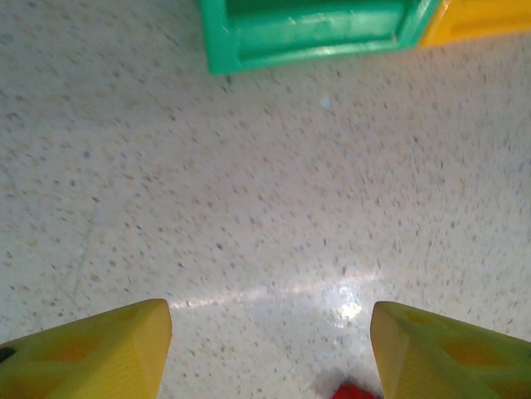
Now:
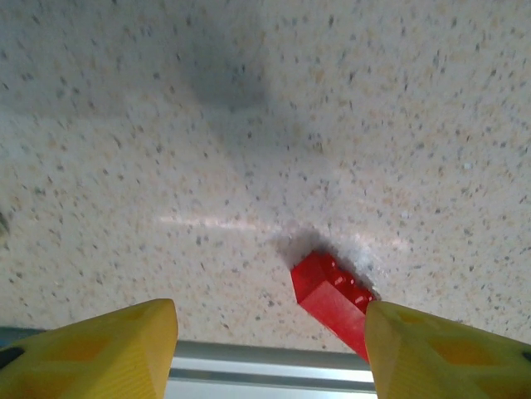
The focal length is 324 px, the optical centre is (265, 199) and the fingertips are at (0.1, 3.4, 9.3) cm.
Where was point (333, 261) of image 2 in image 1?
[356, 388]
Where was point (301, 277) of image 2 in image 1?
out of view
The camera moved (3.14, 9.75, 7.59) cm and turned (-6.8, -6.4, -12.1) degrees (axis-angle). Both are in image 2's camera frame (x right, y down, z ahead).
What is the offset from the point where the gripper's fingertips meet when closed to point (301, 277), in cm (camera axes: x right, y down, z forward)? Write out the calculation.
Match in image 1: out of view, so can't triangulate
Depth by eye ≈ 17.5 cm
Right of the camera = (x - centre x) * depth / focal length = (301 - 265) * 17.5 / 324 = 1.9 cm
Down from the camera = (y - centre y) * depth / focal length = (277 - 199) * 17.5 / 324 = 4.2 cm
Offset = (right, down, depth) - fingertips = (1.9, 4.2, 17.5) - (0.1, 3.4, 9.3) = (1.8, 0.8, 8.2) cm
If I closed now, would that point be between the fingertips? no
